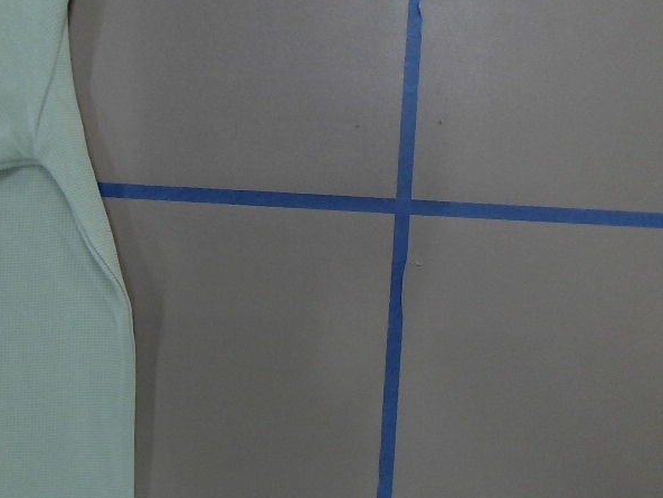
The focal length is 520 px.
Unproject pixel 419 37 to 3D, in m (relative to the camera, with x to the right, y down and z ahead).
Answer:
(0.059, -0.140, 0.345)

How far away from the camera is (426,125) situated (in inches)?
13.50

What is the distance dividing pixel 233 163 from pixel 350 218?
3.40 inches

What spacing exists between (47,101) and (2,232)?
0.299ft

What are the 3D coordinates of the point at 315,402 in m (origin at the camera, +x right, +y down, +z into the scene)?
(-0.010, 0.101, 0.339)

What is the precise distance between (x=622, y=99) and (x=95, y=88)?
13.76 inches

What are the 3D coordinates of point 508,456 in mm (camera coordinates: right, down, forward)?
(115, 135, 337)

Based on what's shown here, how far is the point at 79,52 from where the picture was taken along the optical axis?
347 millimetres

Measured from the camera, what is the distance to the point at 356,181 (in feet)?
1.12

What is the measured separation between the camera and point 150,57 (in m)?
0.35

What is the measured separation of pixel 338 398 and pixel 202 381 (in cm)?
9.0

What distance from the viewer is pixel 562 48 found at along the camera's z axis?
1.126 ft

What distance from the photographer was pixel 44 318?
33.7 cm

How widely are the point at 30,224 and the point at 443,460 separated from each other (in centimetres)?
31.2

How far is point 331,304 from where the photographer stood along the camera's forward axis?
0.34 metres

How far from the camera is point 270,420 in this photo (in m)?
0.34

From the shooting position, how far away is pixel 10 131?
335 millimetres

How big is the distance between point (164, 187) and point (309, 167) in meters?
0.10
